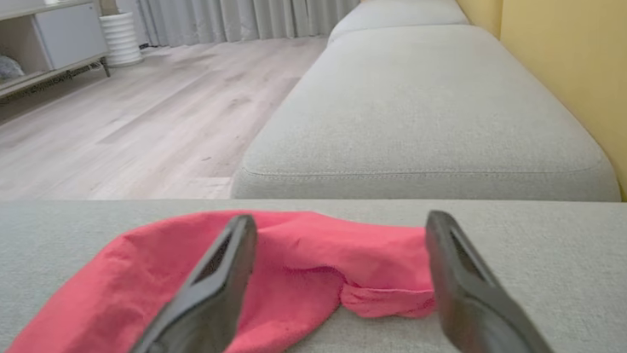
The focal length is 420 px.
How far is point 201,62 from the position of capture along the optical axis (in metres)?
3.095

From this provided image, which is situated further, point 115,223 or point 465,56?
point 465,56

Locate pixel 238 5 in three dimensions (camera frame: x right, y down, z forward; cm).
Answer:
(-63.6, -146.2, 370.0)

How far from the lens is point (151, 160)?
5.257ft

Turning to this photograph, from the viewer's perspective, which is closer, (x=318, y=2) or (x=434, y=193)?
(x=434, y=193)

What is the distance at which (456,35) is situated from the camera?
1279mm

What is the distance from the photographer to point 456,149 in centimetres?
58.8

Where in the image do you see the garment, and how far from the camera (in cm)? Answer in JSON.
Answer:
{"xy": [301, 269], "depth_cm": 29.0}

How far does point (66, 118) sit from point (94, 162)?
736 mm

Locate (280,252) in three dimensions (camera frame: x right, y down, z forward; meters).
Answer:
(-0.022, 0.052, 0.284)

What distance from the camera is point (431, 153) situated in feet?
1.939

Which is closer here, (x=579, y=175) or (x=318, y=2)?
(x=579, y=175)

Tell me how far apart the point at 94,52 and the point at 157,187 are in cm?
191.9

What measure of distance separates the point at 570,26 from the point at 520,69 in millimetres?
136

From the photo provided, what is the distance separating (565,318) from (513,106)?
0.507 m

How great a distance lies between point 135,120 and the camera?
2.054 meters

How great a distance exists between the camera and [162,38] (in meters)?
3.946

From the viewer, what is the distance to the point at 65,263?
39.6 centimetres
